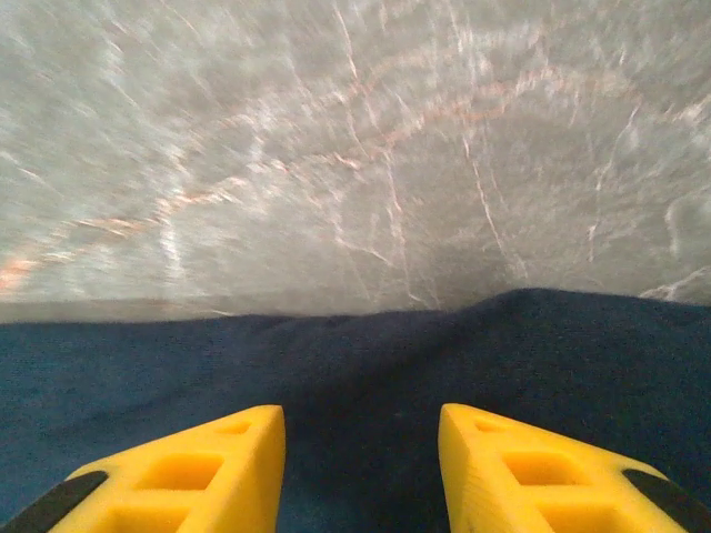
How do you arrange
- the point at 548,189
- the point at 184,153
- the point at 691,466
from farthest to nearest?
1. the point at 184,153
2. the point at 548,189
3. the point at 691,466

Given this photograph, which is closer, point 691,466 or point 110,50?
point 691,466

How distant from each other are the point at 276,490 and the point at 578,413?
2.65 inches

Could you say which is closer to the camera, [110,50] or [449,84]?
[449,84]

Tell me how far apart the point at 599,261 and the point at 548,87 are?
0.154 feet

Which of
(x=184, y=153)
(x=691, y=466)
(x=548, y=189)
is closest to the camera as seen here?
(x=691, y=466)

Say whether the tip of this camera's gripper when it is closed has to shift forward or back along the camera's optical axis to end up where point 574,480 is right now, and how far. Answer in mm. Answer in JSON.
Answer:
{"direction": "back", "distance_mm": 27}

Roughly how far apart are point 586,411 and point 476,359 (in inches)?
1.02

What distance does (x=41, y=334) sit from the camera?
0.435 feet

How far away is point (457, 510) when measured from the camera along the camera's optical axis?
8.0 centimetres

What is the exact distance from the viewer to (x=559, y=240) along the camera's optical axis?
10.9 cm

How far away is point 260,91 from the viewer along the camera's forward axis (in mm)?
129

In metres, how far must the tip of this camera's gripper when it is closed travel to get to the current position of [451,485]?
0.02

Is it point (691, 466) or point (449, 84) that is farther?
point (449, 84)

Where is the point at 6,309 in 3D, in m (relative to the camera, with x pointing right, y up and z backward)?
(-0.117, -0.015, -0.142)

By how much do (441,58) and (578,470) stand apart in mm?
103

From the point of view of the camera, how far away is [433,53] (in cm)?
11.9

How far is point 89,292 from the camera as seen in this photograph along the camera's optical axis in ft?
0.45

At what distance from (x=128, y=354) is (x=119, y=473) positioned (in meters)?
0.07

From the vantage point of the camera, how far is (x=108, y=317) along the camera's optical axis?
0.13m

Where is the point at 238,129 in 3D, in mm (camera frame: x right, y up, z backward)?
(-36, 40, -129)

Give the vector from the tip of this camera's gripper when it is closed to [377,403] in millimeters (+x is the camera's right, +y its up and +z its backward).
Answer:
(4, 1, -13)

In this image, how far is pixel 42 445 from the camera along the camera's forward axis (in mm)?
124

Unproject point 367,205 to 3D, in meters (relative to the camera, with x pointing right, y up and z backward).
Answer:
(0.002, 0.016, -0.120)

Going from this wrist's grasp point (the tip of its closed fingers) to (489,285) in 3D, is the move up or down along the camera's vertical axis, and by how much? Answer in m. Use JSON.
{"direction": "up", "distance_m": 0.029}

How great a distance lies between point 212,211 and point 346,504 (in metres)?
0.09

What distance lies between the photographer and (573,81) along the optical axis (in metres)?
0.11
